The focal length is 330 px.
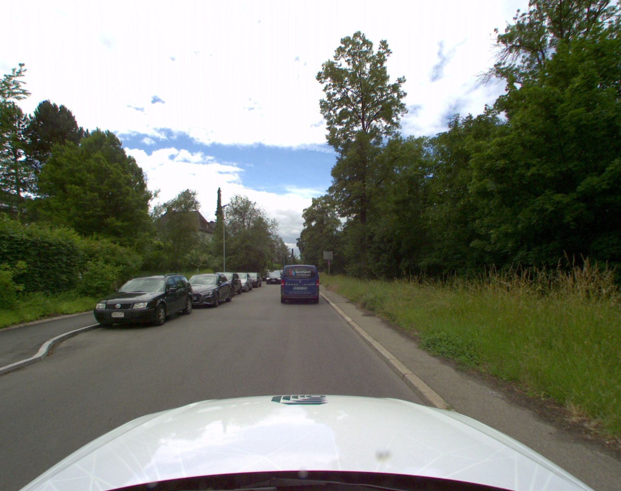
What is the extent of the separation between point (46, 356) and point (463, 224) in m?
22.1

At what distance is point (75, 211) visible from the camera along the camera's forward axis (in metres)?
21.8

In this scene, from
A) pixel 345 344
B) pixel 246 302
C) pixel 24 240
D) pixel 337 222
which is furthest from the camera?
pixel 337 222

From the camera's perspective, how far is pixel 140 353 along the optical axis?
238 inches

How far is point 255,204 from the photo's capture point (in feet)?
176

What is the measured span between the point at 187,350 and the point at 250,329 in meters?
2.47

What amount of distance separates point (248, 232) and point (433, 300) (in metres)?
42.6

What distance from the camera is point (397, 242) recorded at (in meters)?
32.5

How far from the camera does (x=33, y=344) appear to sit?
640cm

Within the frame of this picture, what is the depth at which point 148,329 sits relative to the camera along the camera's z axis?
8.51 metres

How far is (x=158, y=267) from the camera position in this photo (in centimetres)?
3162

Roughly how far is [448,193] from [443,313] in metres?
13.7

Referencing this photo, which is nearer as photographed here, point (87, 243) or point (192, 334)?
point (192, 334)

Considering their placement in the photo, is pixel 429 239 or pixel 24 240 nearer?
pixel 24 240

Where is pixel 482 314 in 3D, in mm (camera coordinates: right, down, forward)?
(3525, 1426, 6947)

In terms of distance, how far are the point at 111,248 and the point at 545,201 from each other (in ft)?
53.9

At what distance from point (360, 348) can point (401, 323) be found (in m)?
2.84

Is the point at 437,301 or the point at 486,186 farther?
the point at 486,186

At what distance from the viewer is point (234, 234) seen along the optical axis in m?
54.6

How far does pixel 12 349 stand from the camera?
5.94 m

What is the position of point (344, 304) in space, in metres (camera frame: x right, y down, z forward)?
(1.50, 2.61, 14.80)

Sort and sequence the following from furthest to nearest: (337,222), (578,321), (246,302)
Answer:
(337,222) → (246,302) → (578,321)

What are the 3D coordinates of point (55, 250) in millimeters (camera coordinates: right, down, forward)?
(-8545, 165, 10728)
